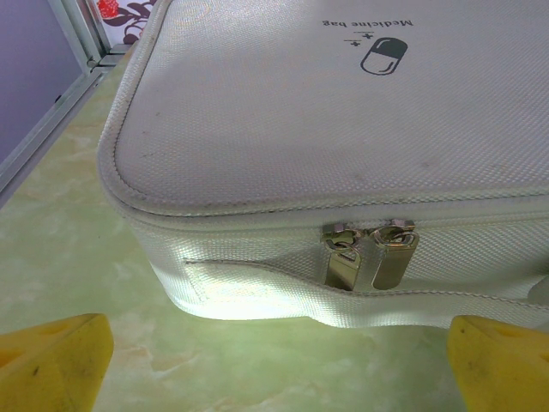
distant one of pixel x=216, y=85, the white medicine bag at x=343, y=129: pixel x=216, y=85
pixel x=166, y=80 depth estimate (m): 0.148
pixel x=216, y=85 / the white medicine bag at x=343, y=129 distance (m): 0.059
